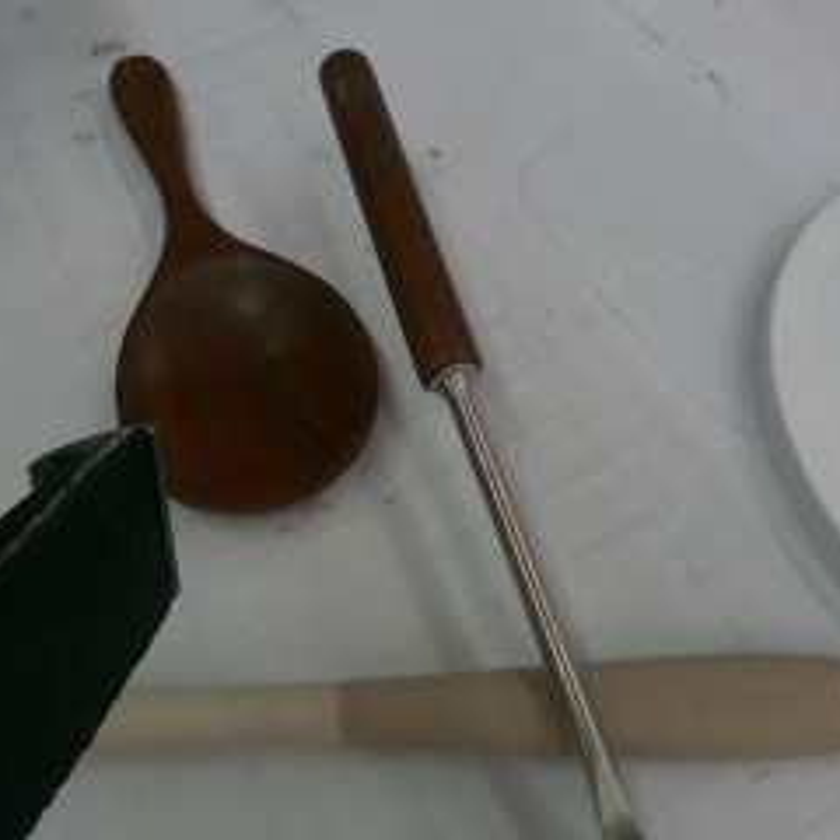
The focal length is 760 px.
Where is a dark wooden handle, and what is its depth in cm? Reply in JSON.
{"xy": [425, 299], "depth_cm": 19.7}
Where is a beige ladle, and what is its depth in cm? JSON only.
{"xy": [687, 708], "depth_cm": 16.4}
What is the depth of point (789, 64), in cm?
30.5
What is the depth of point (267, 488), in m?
0.198
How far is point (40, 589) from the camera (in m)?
0.068
